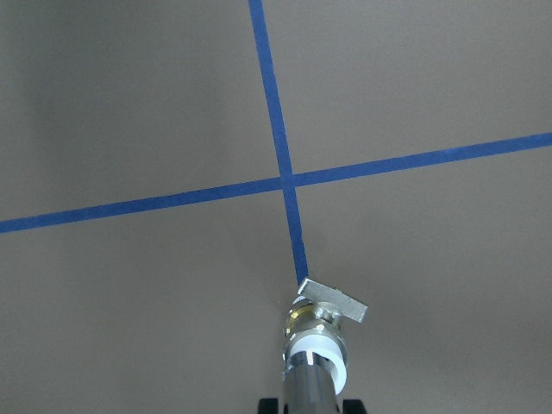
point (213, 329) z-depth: 33 centimeters
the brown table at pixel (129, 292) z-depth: 33 centimeters
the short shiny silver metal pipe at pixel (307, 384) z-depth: 18 centimeters
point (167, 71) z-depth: 30 centimeters
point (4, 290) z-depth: 33 centimeters
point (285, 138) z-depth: 30 centimeters
